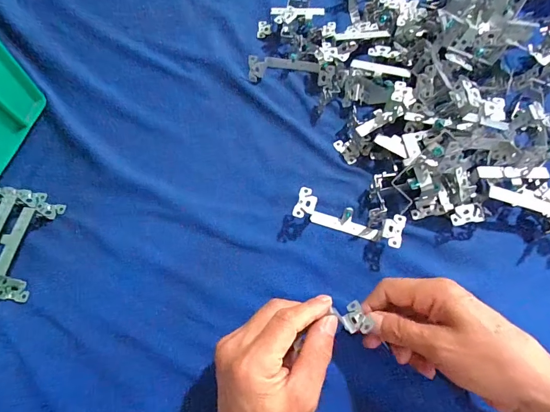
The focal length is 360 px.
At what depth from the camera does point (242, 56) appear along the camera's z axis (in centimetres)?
47.2

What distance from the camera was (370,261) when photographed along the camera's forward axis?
1.184 feet

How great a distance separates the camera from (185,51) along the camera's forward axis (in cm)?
48.3

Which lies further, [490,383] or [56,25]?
[56,25]

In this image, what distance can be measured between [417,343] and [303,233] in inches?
5.95

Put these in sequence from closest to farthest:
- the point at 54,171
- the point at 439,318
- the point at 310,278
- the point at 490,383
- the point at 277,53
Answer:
the point at 490,383 → the point at 439,318 → the point at 310,278 → the point at 54,171 → the point at 277,53

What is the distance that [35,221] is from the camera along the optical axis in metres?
0.382

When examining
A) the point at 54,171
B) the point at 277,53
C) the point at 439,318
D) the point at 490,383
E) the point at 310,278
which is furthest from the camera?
the point at 277,53

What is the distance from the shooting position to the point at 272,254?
0.368m

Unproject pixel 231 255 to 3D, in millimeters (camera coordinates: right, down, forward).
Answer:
(-44, 51, 370)

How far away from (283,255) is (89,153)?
0.849 ft

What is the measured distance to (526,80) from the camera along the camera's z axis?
1.335 feet

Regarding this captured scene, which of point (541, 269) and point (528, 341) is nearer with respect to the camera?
point (528, 341)

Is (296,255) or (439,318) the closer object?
(439,318)

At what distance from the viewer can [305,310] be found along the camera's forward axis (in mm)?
268

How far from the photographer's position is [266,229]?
0.380 m

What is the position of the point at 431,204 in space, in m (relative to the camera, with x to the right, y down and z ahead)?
(0.162, -0.001, 0.373)

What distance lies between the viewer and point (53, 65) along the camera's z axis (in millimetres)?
478

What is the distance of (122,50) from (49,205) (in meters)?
0.234

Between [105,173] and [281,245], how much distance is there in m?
0.220

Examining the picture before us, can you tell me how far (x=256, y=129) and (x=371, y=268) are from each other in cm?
20.6

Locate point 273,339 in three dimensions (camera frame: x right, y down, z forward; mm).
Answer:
(-1, 92, 248)

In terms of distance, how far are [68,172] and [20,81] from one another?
0.118 m
